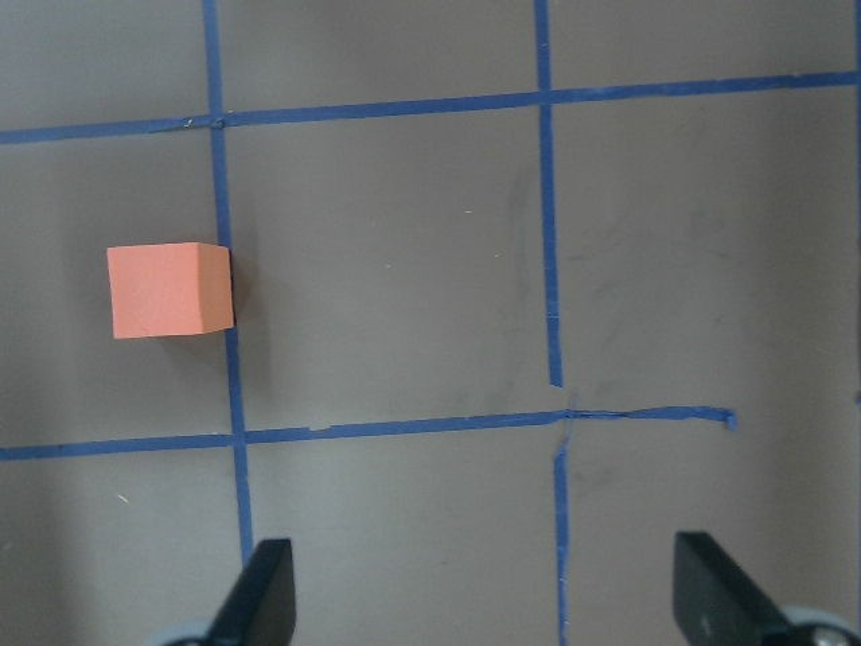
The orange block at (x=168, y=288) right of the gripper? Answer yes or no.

No.

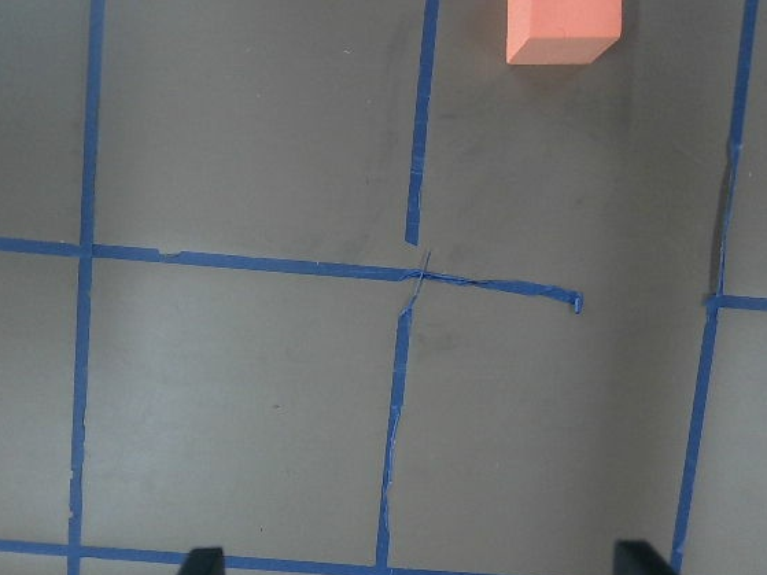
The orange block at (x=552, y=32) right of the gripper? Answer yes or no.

Yes.

